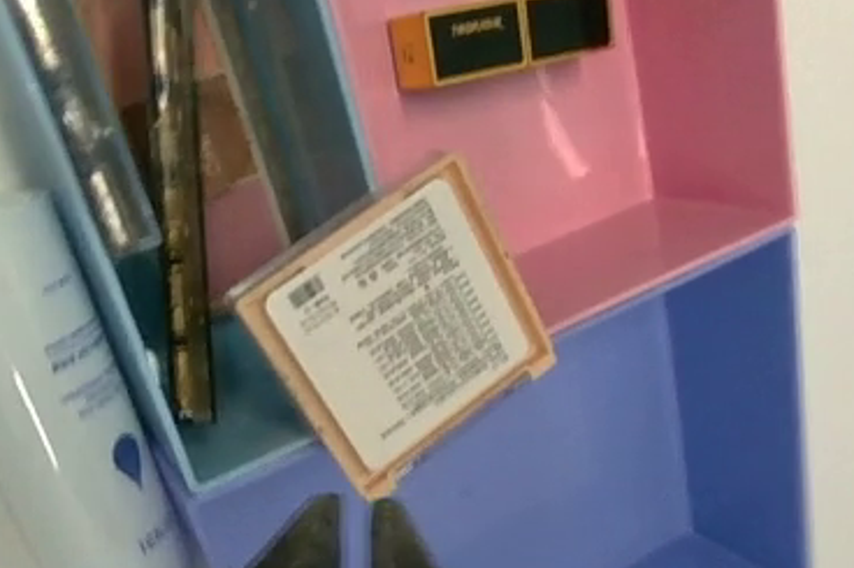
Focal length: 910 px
Operator: If a robot sorting these two by position mixed up its rule and ordered them left-to-right instead of right-to-left, which comes first, the square compact located at x=393, y=323 or the silvery tube located at x=68, y=73?
Robot: the silvery tube
Operator: In a coordinate system for this image where y increases upward, would the silvery tube located at x=68, y=73 get a lower y value than the square compact located at x=393, y=323?
Robot: no
Operator: For a viewer looking at a mirror reflection of this photo, which item sits on the left-hand side, the silvery tube located at x=68, y=73 or the square compact located at x=393, y=323?
Robot: the square compact
